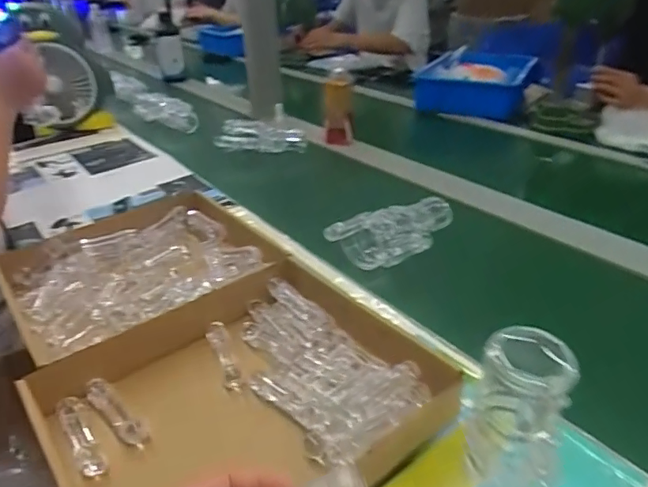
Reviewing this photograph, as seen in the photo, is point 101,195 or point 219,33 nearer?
point 101,195

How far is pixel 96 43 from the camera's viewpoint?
2.231m

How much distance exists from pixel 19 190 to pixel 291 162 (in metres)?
0.539

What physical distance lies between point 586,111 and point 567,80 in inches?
3.69

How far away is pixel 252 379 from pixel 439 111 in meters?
0.984

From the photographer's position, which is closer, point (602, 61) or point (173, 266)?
point (173, 266)

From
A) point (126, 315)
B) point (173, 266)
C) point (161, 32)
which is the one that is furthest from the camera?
point (161, 32)

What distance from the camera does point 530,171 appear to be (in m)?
1.245

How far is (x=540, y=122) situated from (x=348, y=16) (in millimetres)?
1265

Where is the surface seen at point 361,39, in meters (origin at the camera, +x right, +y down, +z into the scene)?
(0.151, -0.815, 2.020)

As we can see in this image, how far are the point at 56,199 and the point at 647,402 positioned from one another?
1039mm

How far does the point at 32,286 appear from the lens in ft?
2.183

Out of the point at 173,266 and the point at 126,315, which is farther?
the point at 173,266

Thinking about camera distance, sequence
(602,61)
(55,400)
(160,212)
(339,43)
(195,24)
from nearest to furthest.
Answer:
(55,400), (160,212), (602,61), (339,43), (195,24)

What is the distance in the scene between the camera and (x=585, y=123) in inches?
44.86

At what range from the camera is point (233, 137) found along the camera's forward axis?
1080 mm

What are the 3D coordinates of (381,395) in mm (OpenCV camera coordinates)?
(52, 137, 452)

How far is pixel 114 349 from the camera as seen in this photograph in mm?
508

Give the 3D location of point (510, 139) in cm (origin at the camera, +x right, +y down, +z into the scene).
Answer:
(46.2, -25.6, 124.0)

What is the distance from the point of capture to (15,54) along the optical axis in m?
0.719

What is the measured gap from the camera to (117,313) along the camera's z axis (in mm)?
595

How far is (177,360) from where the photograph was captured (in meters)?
0.542

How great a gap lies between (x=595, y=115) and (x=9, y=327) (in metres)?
1.249
